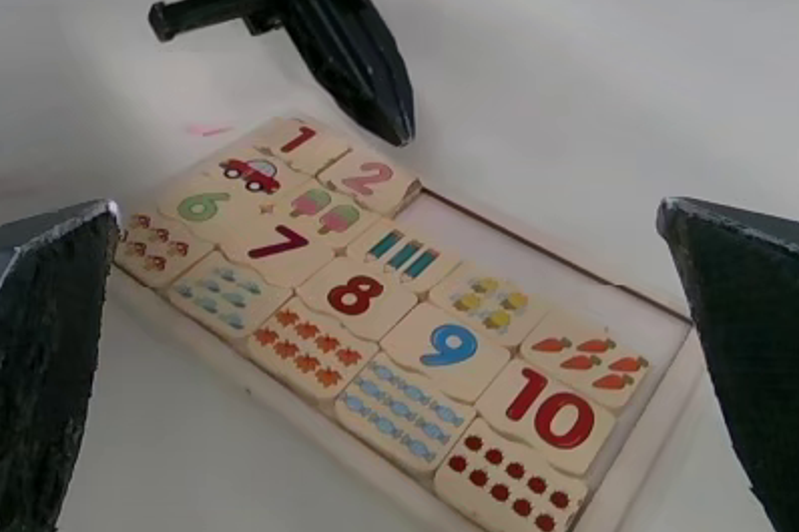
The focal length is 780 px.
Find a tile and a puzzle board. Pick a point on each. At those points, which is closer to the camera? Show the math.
Tile: pixel (496, 480), depth ≈ 21.1 cm
Puzzle board: pixel (490, 380), depth ≈ 23.9 cm
Compare the depths: 21.1 < 23.9
Closer to the camera: tile
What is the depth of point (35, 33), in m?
0.42
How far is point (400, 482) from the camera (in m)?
0.21
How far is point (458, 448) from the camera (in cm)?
21.9
